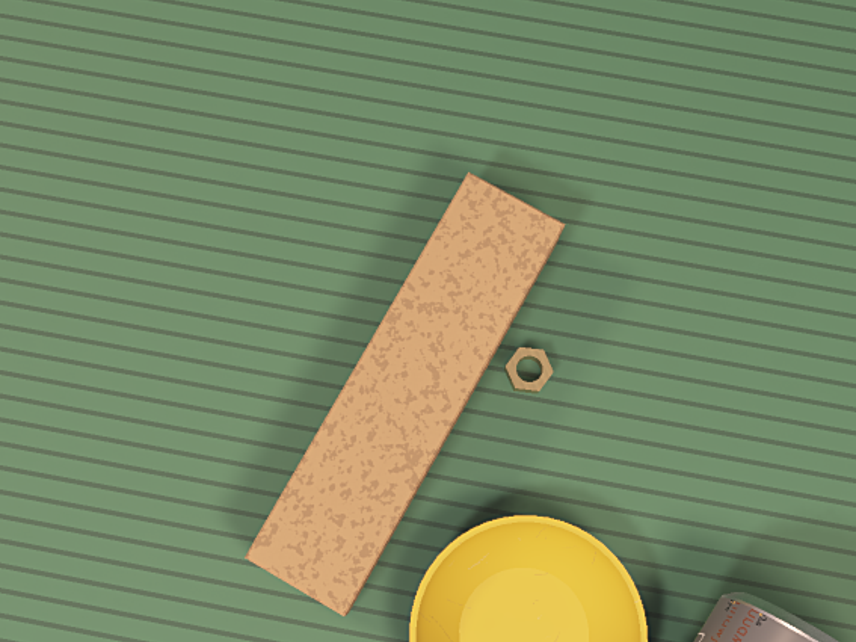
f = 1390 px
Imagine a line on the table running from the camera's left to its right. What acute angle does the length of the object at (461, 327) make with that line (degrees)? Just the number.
61
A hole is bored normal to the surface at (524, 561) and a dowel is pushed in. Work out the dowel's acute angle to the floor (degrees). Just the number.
51
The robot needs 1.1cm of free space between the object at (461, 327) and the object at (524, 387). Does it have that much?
no
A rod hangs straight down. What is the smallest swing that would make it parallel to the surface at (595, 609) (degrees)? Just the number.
49
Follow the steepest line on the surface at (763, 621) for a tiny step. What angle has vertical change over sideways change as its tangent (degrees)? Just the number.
47
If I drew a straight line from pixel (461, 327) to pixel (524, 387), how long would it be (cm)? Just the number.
4.1
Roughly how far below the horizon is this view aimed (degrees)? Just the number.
79
